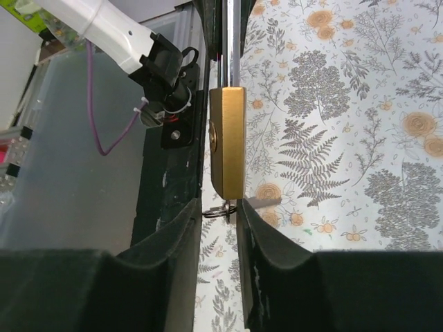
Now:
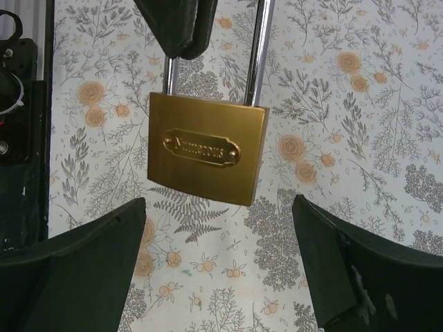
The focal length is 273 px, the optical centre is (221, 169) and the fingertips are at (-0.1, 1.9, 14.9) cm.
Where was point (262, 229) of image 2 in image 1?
[385, 200]
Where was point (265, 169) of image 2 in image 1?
[388, 145]
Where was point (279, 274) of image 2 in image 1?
[404, 244]
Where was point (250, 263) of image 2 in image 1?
[371, 230]
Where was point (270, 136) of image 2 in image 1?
[393, 115]
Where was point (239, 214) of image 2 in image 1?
[359, 185]
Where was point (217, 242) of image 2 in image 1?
[337, 208]
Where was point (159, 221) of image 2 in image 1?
[285, 188]
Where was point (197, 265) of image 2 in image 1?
[317, 226]
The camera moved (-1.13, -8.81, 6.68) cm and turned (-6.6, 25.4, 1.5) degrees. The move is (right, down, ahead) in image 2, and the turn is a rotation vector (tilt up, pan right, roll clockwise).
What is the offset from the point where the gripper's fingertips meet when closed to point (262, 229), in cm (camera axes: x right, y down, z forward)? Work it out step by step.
In image 1: (385, 200)
Lens distortion: small
Corrected for the turn = (385, 200) rotated by (6.6, -25.4, -1.5) degrees = (247, 164)
Parallax in y = 164 - 229 = -65 px
Pixels from centre = 164 - 169 = -5 px
Depth = (focal length * move down - pixels from centre * move ahead) / parallax = (273 * (-8.81) - (-5) * 6.68) / (-65) = (-2405.13 - (-33.4)) / (-65) = -2371.73 / (-65) = 36.5 cm
Right of the camera: about 5.5 cm
Down from the camera: about 8.2 cm
From the fingertips = (right, down, depth) - fingertips = (5.5, 8.2, 36.5) - (-0.1, 1.9, 14.9) = (5.6, 6.3, 21.6) cm
Would the fingertips close on that exact spot? no
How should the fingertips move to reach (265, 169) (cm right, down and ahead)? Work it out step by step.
In image 1: (388, 145)
Lens distortion: small
Corrected for the turn = (388, 145) rotated by (6.6, -25.4, -1.5) degrees = (250, 116)
Parallax in y = 116 - 169 = -53 px
Pixels from centre = 116 - 169 = -53 px
Depth = (focal length * move down - pixels from centre * move ahead) / parallax = (273 * (-8.81) - (-53) * 6.68) / (-53) = (-2405.13 - (-354.04)) / (-53) = -2051.09 / (-53) = 38.7 cm
Right of the camera = (x - centre x) * depth / focal length = (265 - 221) * 38.7 / 273 = 6.2 cm
Down from the camera = (y - centre y) * depth / focal length = (169 - 169) * 38.7 / 273 = 0.0 cm
From the fingertips = (right, down, depth) - fingertips = (6.2, 0.0, 38.7) - (-0.1, 1.9, 14.9) = (6.3, -1.9, 23.8) cm
Would the fingertips close on that exact spot? no
